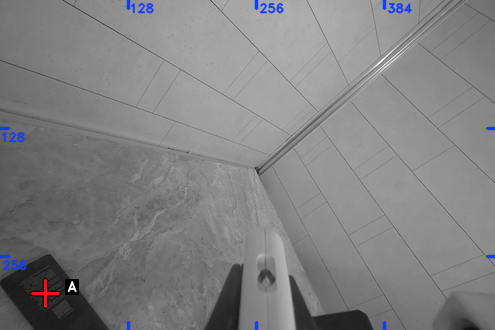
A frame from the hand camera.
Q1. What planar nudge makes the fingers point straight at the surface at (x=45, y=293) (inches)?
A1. The sideways and vertical offset from the gripper's axis to the surface at (x=45, y=293) is 9.6 in to the left and 5.9 in down.

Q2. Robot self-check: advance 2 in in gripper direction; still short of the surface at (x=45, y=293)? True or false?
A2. True

